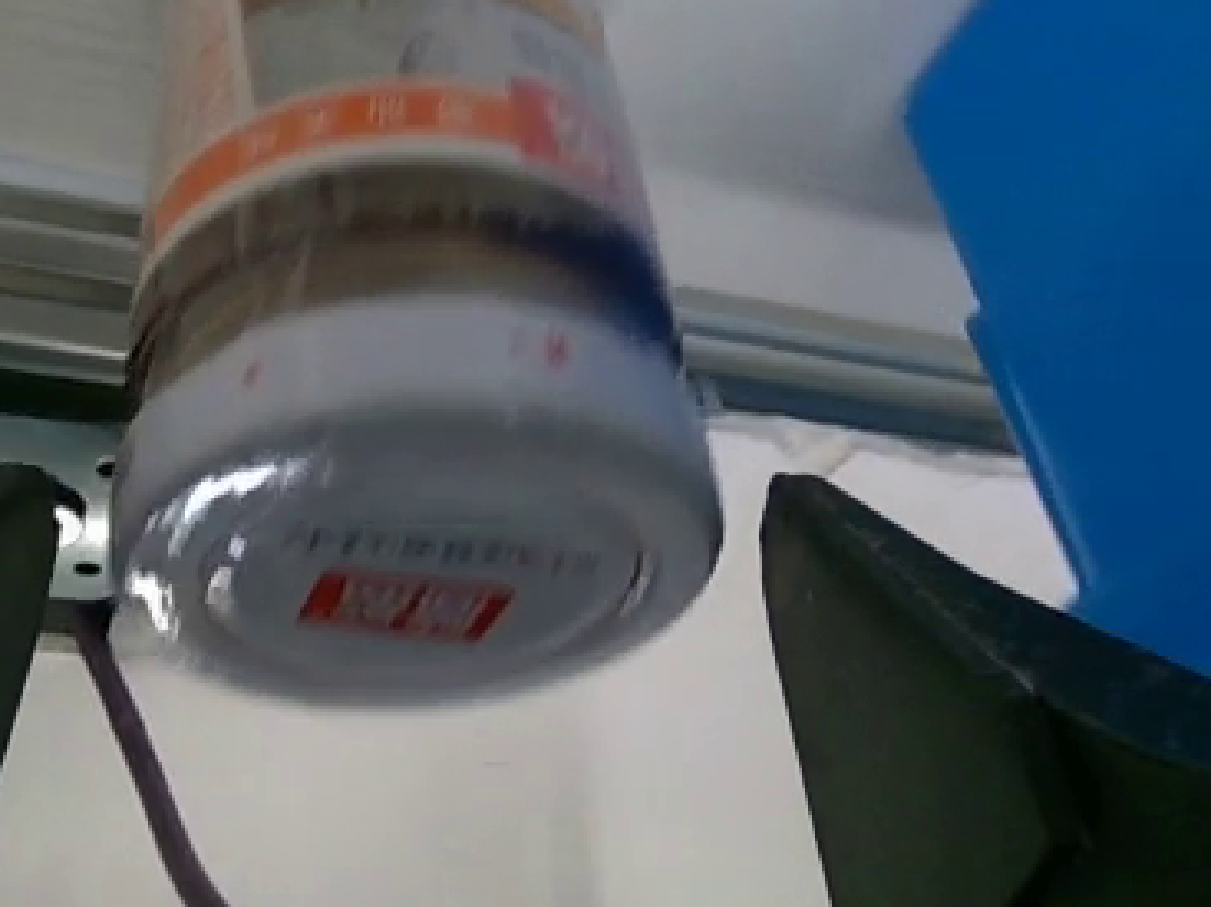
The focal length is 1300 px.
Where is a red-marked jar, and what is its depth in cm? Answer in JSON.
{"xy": [407, 374], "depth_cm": 11.0}
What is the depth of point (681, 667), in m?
0.361
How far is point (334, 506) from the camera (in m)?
0.116
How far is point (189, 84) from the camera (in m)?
0.148
